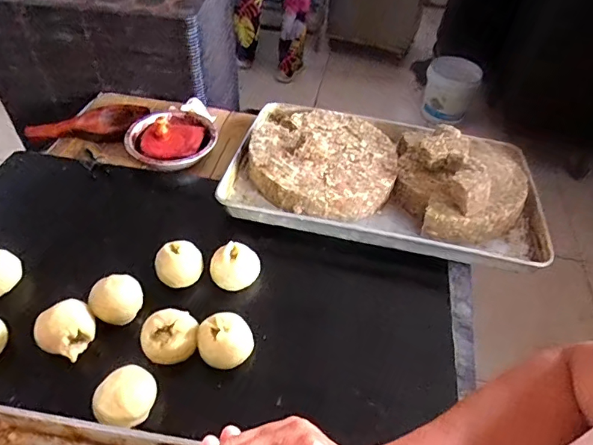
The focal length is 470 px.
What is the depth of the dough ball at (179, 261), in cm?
77.5
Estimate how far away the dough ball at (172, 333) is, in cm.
67.7
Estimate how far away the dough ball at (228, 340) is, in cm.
67.6
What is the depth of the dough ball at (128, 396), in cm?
61.3
